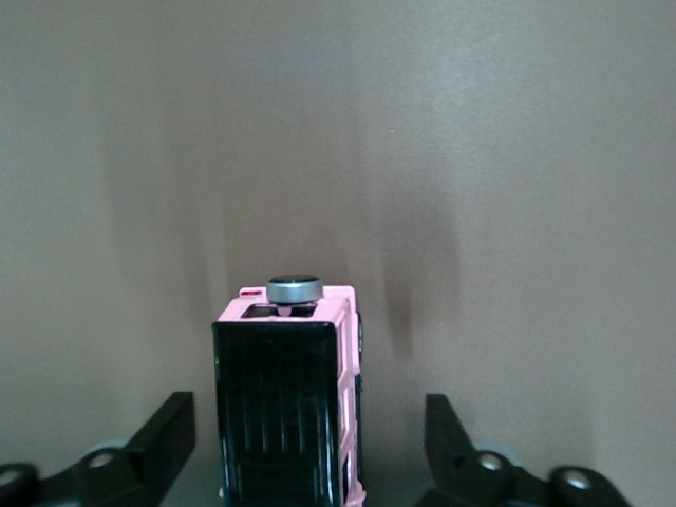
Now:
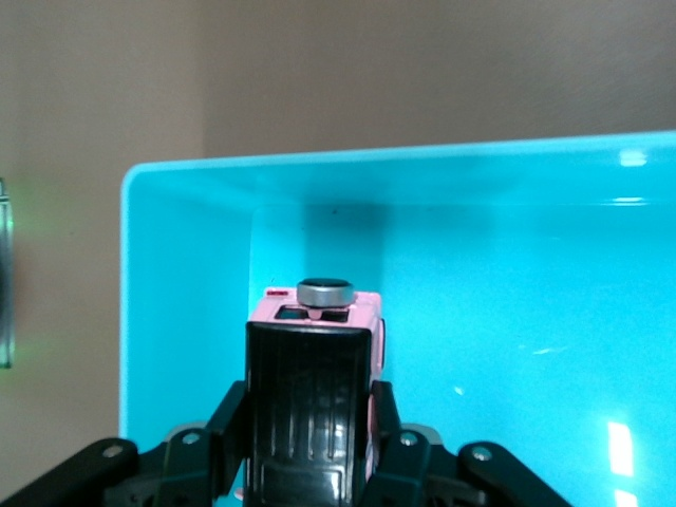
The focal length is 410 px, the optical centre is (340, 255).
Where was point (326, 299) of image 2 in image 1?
moved
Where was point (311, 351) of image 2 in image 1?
moved
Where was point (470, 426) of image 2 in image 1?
out of view
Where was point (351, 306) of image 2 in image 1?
moved
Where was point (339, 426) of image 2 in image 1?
moved
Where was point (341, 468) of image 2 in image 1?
moved
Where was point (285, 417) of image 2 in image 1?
moved
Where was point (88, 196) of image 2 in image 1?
out of view
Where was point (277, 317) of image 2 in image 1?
moved
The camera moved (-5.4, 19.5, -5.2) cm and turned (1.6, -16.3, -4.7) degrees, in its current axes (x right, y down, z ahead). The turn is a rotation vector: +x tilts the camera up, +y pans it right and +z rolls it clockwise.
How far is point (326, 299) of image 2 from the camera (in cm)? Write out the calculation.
In image 1: it moved, so can't triangulate
Depth ≈ 15.3 cm
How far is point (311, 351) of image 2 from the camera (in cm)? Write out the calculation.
In image 1: it moved, so can't triangulate
Depth ≈ 14.2 cm
